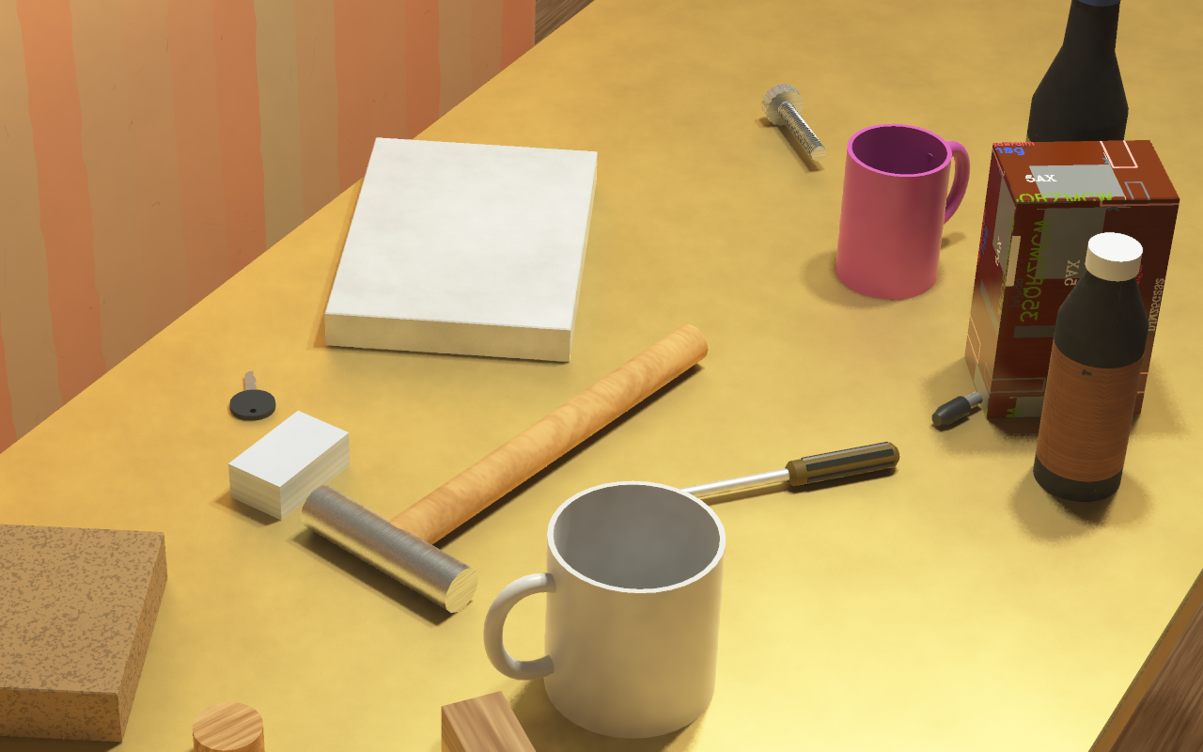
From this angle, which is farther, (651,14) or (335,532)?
(651,14)

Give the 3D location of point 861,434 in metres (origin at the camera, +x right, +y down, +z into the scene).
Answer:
(0.156, 0.035, 1.574)

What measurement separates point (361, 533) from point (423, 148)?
16.38 inches

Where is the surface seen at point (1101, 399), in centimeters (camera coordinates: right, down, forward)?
(28.3, 1.3, 148.4)

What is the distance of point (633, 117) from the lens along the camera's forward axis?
1.879m

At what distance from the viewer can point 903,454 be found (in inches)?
61.39

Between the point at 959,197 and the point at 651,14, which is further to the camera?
the point at 651,14

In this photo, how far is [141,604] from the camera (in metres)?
1.375

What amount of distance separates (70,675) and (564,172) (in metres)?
0.578

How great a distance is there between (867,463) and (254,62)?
2.439 ft

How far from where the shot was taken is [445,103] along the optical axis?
2354 mm

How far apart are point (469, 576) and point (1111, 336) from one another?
15.02 inches

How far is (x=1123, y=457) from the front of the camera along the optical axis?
4.998 ft

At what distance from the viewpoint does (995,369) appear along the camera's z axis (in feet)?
5.151

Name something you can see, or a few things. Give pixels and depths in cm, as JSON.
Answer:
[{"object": "bolt", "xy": [788, 113], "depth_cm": 185.3}, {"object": "key", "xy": [252, 401], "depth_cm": 157.7}]

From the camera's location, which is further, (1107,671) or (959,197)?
(959,197)

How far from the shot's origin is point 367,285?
1645mm

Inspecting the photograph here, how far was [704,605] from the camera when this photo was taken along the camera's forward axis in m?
1.321
